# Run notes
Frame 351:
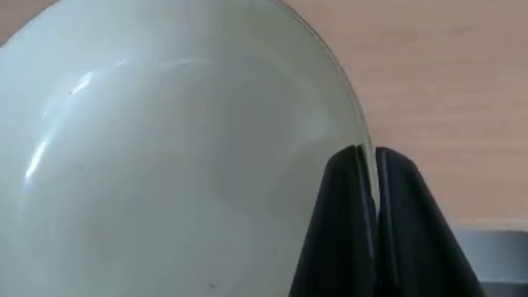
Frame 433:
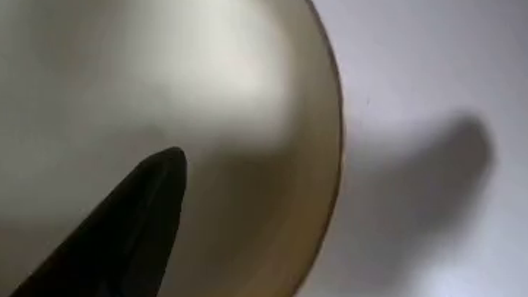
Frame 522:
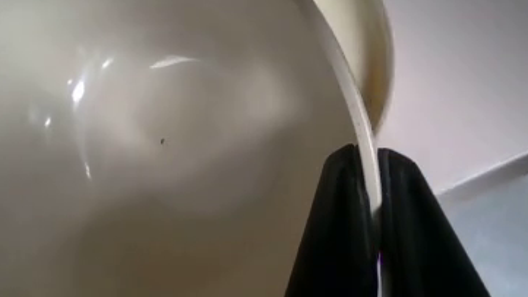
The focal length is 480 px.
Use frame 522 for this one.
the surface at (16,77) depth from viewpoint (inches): 8
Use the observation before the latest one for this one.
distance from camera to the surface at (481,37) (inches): 6
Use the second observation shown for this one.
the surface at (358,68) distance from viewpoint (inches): 6
